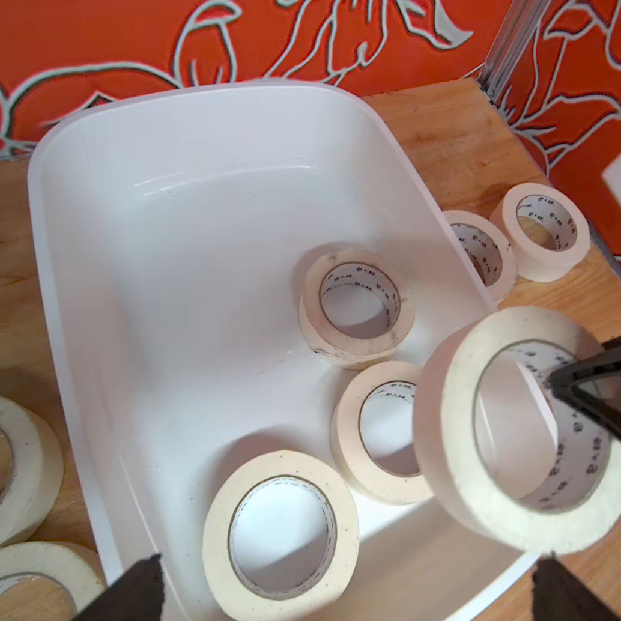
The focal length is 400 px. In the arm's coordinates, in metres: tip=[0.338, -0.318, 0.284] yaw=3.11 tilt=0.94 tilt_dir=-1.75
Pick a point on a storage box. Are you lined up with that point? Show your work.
Storage box: at (165, 250)
Spot straight below the gripper: (275, 566)
Error right in the picture ≈ -0.131 m
Error up in the picture ≈ 0.270 m
Picture right, in the arm's axes = (cos(yaw), sin(yaw)) = (cos(3.11), sin(3.11)) = (-1.000, 0.032)
Picture up, in the arm's axes = (-sin(yaw), cos(yaw)) = (-0.032, -1.000)
Move = error right · picture right + error up · picture up = -0.131 · (-1.000, 0.032) + 0.270 · (-0.032, -1.000) = (0.122, -0.274) m
Goal = tip + move = (0.338, -0.318) + (0.122, -0.274) = (0.460, -0.592) m
Length of the move = √(0.122² + (-0.274)²) = 0.300 m
Lined up (within 0.02 m)? 0.300 ≥ 0.02, so no
